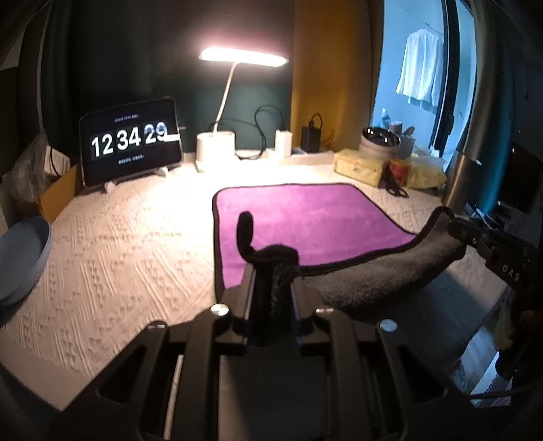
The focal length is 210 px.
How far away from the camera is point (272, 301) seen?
0.10 meters

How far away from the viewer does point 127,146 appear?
365 mm

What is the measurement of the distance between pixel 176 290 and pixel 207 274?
4.1 cm

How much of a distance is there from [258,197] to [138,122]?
1.113 ft

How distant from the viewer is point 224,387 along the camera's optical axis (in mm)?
124

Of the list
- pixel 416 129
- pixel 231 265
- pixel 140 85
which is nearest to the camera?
pixel 231 265

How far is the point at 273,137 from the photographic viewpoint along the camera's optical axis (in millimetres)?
537

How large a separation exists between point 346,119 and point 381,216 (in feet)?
1.11

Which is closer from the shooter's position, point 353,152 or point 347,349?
point 347,349

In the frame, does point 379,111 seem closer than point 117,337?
No

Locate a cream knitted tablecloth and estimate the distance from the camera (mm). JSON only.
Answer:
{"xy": [119, 244], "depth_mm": 235}

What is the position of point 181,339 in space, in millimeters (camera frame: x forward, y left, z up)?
(66, 35, -47)

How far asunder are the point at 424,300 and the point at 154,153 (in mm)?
567

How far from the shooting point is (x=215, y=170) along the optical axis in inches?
17.57

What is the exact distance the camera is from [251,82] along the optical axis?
16.81 inches

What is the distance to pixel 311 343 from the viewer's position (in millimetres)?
66

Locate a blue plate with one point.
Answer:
(24, 258)

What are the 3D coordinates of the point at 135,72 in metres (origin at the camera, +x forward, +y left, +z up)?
(0.328, 0.327, 0.358)

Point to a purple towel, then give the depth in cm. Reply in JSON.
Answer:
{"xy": [305, 221], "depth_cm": 31.2}

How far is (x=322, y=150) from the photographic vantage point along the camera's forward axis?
55.8 cm
